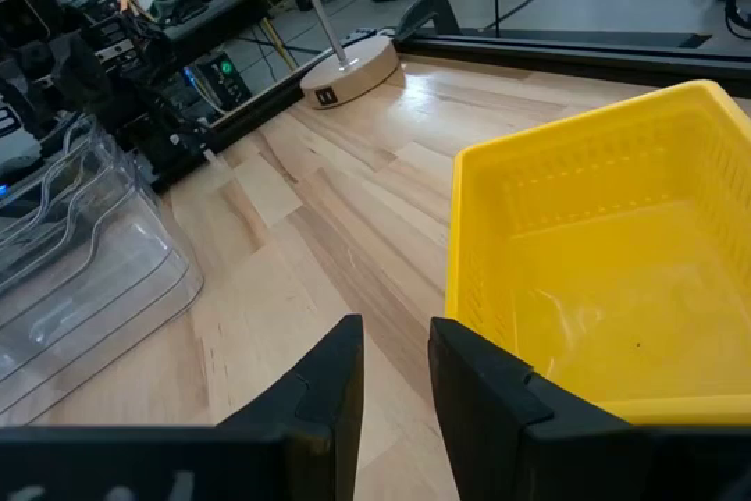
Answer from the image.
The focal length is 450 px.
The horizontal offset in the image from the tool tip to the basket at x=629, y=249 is 0.122 m right.
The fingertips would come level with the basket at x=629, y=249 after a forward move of 0.111 m.
